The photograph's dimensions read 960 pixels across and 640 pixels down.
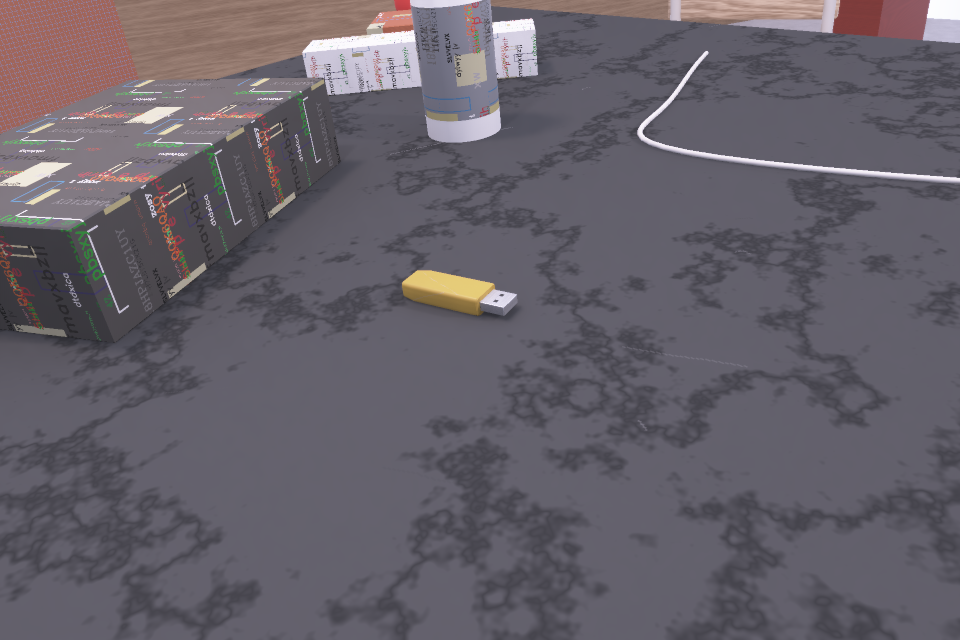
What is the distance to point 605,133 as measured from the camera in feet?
1.71

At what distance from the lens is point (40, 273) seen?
33.7 centimetres

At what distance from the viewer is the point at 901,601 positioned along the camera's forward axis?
7.80 inches

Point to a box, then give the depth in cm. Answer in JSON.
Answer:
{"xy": [147, 194], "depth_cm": 35.8}

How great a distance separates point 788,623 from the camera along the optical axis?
19.6cm

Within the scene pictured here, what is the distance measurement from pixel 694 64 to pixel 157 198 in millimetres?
448

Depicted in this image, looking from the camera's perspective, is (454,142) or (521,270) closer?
(521,270)

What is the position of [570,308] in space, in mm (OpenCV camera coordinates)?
(39, -5, 335)

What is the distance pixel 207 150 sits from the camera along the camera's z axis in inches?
15.52

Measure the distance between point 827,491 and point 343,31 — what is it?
413.1cm

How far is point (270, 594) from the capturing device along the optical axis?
0.22 metres

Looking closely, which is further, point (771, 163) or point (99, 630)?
point (771, 163)

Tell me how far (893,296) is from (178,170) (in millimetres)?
326

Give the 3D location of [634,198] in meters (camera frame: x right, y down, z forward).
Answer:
(0.085, -0.067, 0.426)

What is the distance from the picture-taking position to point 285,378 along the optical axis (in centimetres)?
31.1

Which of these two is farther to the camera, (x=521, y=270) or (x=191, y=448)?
(x=521, y=270)

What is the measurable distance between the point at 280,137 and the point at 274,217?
0.154ft

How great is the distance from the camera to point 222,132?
412mm
